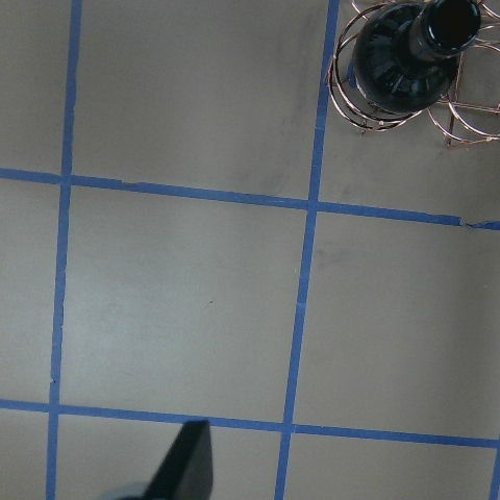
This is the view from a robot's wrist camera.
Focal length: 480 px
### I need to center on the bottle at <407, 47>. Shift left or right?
right

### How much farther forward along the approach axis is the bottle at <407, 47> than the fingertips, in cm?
12.3 cm

